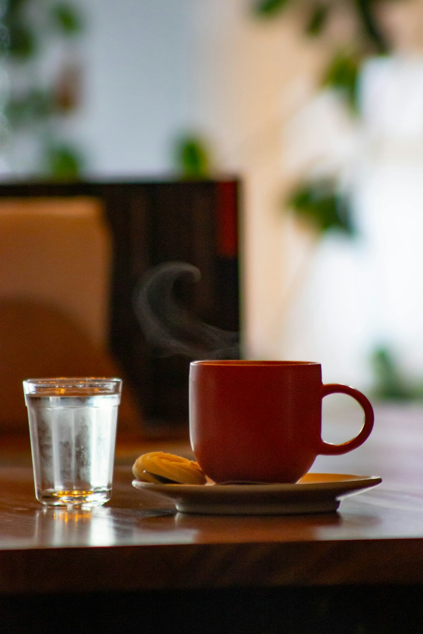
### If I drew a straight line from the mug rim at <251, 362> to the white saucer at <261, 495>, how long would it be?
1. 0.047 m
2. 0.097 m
2.

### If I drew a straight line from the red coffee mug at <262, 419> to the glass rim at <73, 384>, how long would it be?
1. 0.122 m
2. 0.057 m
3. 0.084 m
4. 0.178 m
1.

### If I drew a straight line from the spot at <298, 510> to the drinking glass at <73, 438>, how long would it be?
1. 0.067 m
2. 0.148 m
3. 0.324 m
2.

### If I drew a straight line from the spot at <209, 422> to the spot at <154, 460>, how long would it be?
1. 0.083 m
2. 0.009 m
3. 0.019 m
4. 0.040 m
4.

